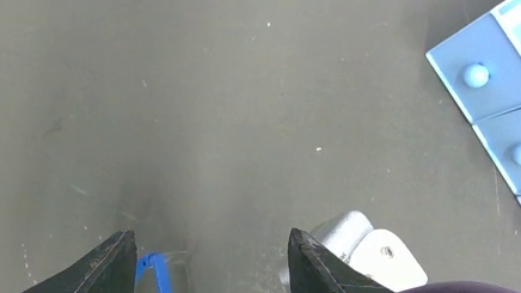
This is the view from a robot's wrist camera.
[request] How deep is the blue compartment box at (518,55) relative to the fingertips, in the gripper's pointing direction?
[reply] 20.1 cm
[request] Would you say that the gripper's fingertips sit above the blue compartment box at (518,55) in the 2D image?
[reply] No
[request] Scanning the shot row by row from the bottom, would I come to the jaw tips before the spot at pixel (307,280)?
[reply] No
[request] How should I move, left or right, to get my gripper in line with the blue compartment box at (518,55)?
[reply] Right
